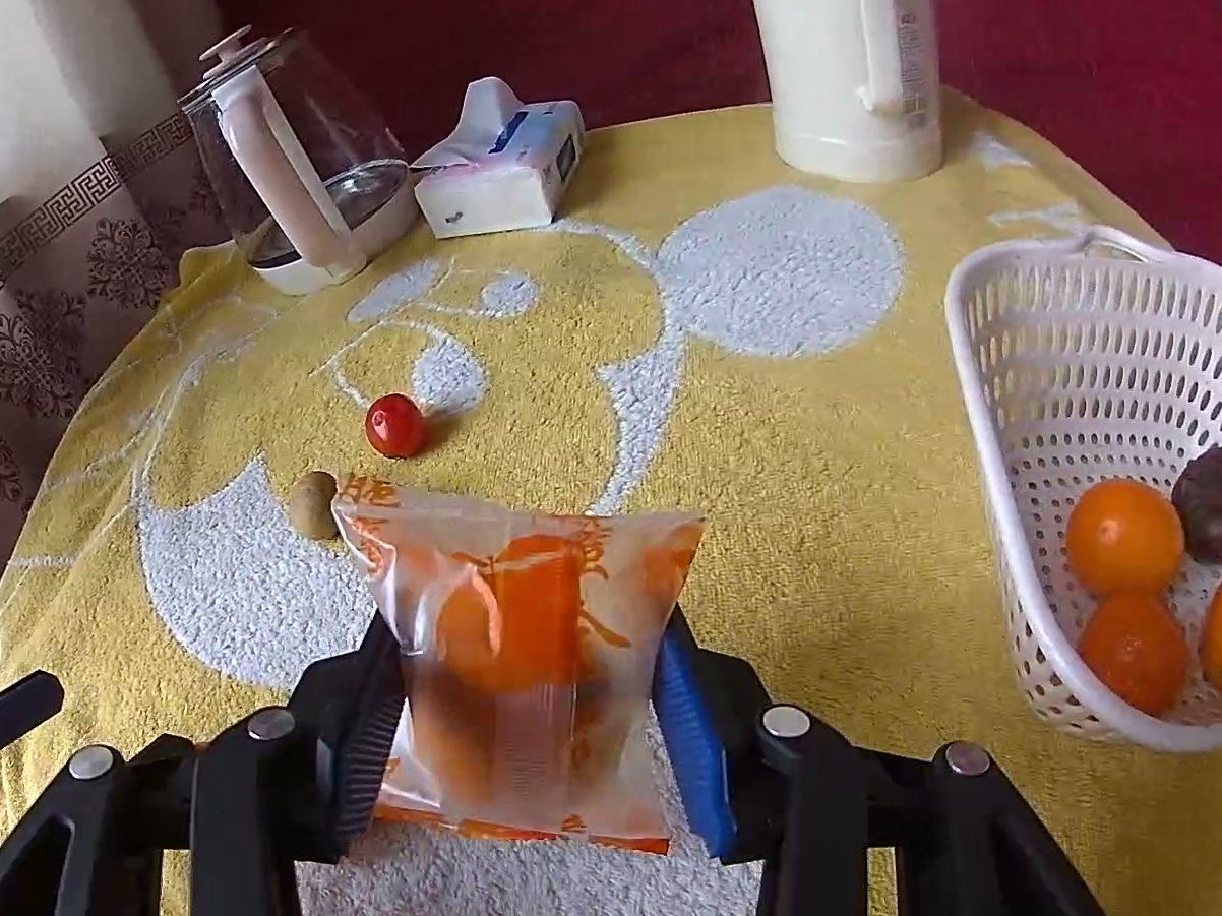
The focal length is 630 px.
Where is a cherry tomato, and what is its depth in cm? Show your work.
Pixel: (396, 427)
Endpoints: (395, 393), (395, 456)
Size in pixels = 456 - 393 = 63 px
Actual size ≈ 2.8 cm
Depth = focal length * actual size / size in pixels = 630 * 2.8 / 63 = 28.0 cm
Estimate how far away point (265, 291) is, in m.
0.484
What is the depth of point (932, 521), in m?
0.178
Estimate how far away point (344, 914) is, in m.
0.147
